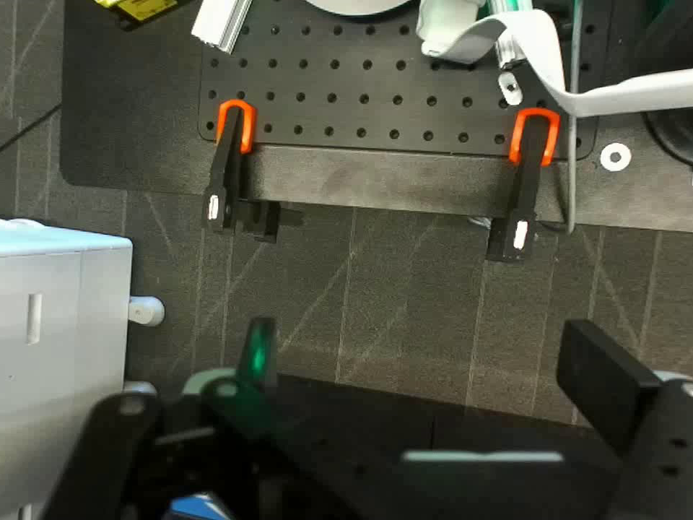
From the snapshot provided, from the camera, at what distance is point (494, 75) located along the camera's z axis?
0.385m

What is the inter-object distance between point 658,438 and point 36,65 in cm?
167.9

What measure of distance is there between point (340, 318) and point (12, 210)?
0.984 metres

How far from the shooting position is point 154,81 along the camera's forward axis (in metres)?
0.447

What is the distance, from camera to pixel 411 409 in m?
1.151

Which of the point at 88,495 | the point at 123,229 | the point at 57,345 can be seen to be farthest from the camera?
the point at 123,229

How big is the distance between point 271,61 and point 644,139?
0.912 feet

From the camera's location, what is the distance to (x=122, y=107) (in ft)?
1.492

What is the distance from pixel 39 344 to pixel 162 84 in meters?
0.822

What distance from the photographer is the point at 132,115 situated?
453mm

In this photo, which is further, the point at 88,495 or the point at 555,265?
the point at 555,265

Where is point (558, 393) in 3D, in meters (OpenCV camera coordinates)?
(0.465, 0.295, 1.190)

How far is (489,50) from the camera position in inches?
15.10

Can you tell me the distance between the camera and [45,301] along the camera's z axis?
104.6 cm

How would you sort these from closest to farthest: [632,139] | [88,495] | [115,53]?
[88,495], [632,139], [115,53]

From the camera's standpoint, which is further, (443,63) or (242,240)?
(242,240)

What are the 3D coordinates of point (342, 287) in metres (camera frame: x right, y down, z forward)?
(-0.011, 0.067, 1.267)

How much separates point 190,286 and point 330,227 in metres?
0.402

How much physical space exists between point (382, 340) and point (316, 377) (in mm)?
189

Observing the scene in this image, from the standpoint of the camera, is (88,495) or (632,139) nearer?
(88,495)

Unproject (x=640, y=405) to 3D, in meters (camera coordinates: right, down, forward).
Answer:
(0.068, 0.034, 0.126)

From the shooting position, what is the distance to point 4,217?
1457 mm

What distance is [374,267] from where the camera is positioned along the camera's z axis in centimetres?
124.9
